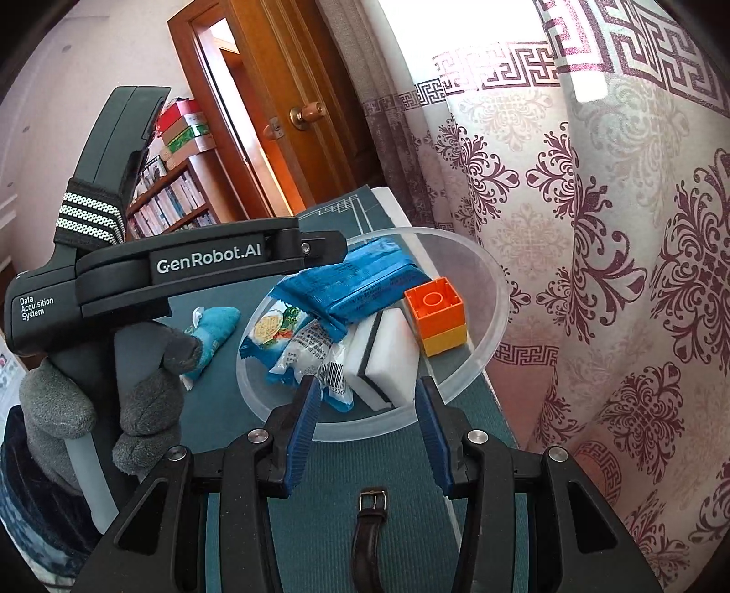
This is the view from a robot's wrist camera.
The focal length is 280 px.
<question>From where the camera is, is the spot at (168, 187) the more distant one compared to the spot at (411, 372)?</question>
<answer>Yes.</answer>
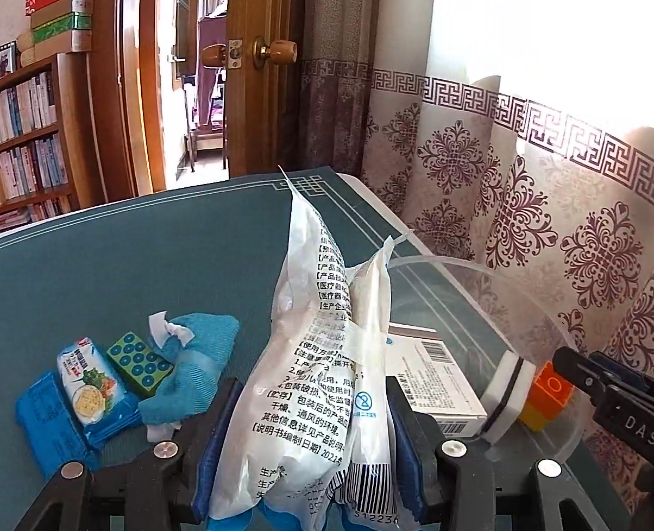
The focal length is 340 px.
<question>From where the camera is, is the spot at (367, 431) the more distant one compared to the spot at (117, 131)?</question>
<answer>No.</answer>
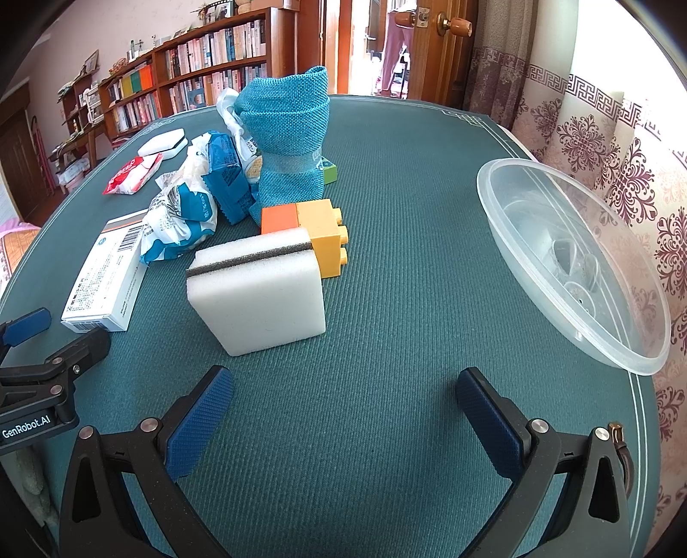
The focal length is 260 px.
<question>From where the camera is, is the spot at (364, 140) the more distant one compared to the spot at (175, 375)?</question>
<answer>Yes.</answer>
